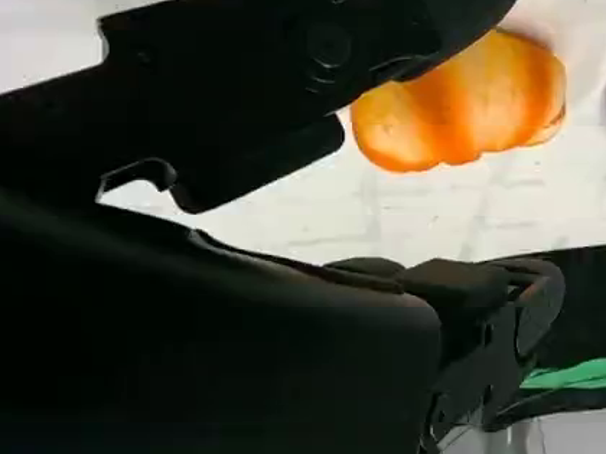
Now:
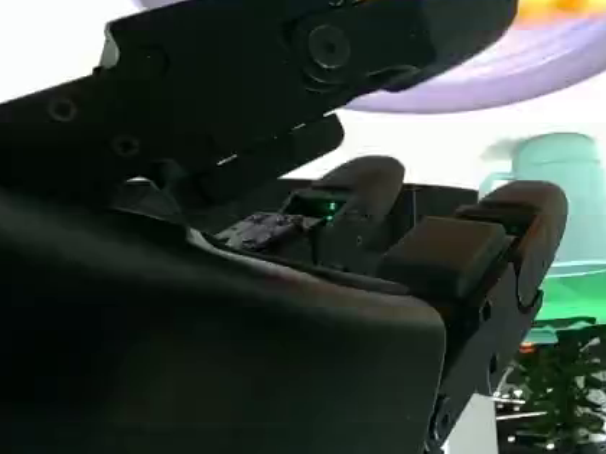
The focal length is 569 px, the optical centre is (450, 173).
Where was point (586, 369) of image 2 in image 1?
out of view
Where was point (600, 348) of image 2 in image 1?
out of view
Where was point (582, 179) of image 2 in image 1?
out of view
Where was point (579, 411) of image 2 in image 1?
out of view
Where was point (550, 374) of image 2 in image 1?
out of view
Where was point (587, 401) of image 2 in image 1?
out of view
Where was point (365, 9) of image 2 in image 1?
on the gripper
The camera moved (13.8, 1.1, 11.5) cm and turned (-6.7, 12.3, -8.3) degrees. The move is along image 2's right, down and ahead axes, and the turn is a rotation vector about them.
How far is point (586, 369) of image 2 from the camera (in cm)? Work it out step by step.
In image 1: out of view, so can't triangulate
Depth by eye ≈ 406.5 cm
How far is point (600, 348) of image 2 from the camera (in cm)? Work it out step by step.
In image 1: out of view, so can't triangulate
Depth by eye ≈ 411.7 cm
